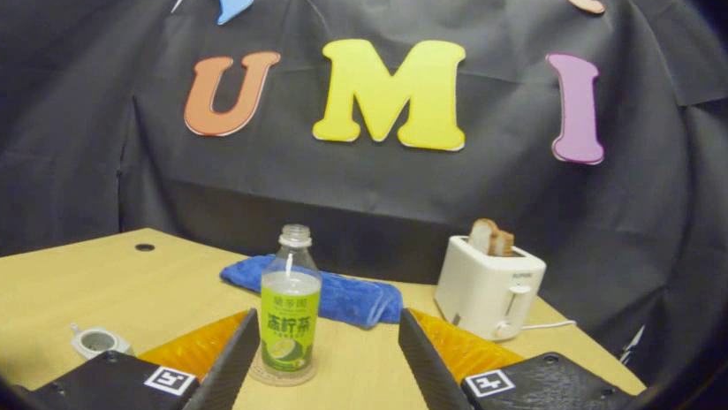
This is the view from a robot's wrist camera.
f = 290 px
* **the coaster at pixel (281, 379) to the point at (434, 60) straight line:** 75.2 cm
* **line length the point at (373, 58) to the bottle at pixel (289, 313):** 65.6 cm
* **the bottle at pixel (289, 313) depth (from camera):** 24.7 cm
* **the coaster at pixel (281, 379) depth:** 26.9 cm
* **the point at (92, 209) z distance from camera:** 70.8 cm
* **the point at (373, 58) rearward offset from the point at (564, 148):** 12.4 cm
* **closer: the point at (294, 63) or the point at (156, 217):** the point at (294, 63)
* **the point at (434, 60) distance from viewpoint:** 58.7 cm
